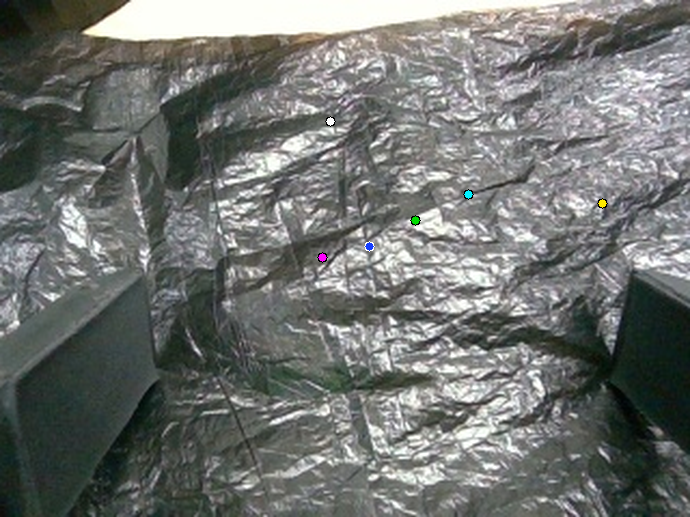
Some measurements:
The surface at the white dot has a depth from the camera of 125 millimeters.
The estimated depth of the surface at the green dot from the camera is 112 millimeters.
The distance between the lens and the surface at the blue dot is 109 millimeters.
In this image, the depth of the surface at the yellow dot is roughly 115 millimeters.
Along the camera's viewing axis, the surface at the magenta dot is 108 millimeters out.
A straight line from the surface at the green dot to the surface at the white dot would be 37 millimeters long.
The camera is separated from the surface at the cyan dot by 115 millimeters.
